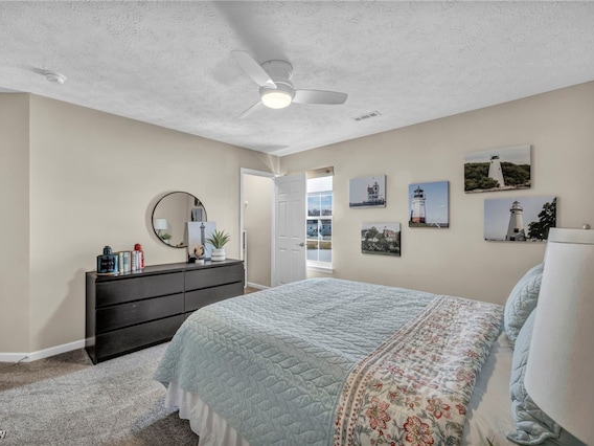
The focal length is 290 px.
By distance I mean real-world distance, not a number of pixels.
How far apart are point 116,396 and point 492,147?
13.7 ft

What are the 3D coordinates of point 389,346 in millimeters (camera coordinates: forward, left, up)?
(1432, -449, -602)

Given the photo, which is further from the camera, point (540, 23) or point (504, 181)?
point (504, 181)

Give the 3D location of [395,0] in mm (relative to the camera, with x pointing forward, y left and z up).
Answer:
(1666, -558, 1264)

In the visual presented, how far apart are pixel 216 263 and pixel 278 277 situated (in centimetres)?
163

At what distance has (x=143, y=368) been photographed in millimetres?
2592

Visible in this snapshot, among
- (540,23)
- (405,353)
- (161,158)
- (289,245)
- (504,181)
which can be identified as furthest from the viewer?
(289,245)

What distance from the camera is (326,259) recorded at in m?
4.68

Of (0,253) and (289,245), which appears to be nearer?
(0,253)

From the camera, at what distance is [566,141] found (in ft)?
9.08

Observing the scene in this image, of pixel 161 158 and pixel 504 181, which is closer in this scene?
pixel 504 181

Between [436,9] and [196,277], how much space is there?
128 inches

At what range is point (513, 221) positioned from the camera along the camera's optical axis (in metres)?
2.98

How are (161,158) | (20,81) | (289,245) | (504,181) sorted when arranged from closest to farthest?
(20,81) → (504,181) → (161,158) → (289,245)

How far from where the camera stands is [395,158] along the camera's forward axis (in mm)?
3841

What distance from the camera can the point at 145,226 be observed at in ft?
11.6

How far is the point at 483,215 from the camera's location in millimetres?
3164

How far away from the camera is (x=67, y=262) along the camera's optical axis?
2907 millimetres

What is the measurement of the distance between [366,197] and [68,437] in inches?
148

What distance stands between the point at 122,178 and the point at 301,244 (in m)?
2.71

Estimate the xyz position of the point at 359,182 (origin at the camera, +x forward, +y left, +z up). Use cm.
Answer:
(417, -88, 58)

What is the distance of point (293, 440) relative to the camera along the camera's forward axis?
1173 millimetres

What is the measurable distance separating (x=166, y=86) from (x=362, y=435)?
2925 mm
